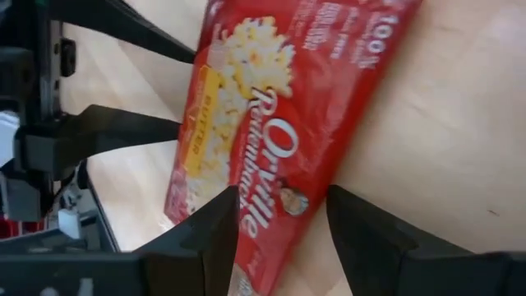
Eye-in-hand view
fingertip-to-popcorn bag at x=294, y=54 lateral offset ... right 0.2 centimeters
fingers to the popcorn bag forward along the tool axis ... 1.2 centimeters
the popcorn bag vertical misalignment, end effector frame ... up 5.4 centimeters
